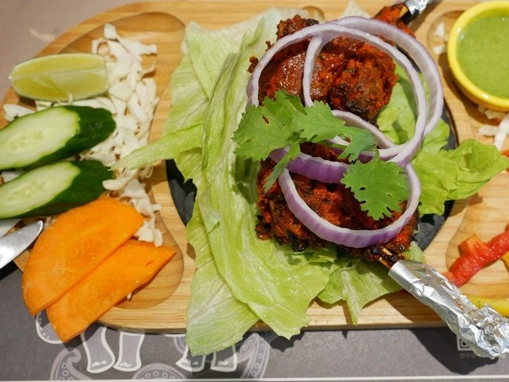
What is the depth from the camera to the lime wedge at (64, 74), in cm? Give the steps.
Edges: (10, 82), (108, 74)
Real size parallel to the image plane ≈ 5.1 cm
Size in pixels = √((108 − 10)² + (82 − 74)²) = 98 px
Focal length ≈ 830 px
Distance from the camera = focal length × real size ÷ size in pixels = 830 × 5.1 ÷ 98 = 43.2 cm
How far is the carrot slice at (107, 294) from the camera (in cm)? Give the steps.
Edges: (57, 335), (169, 246)
Real size parallel to the image plane ≈ 6.9 cm
Size in pixels = √((169 − 57)² + (335 − 246)²) = 143 px
Distance from the camera = focal length × real size ÷ size in pixels = 830 × 6.9 ÷ 143 = 40.0 cm
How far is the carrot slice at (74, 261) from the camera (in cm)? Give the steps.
Edges: (23, 298), (131, 205)
Real size parallel to the image plane ≈ 6.8 cm
Size in pixels = √((131 − 23)² + (298 − 205)²) = 143 px
Distance from the camera = focal length × real size ÷ size in pixels = 830 × 6.8 ÷ 143 = 39.5 cm
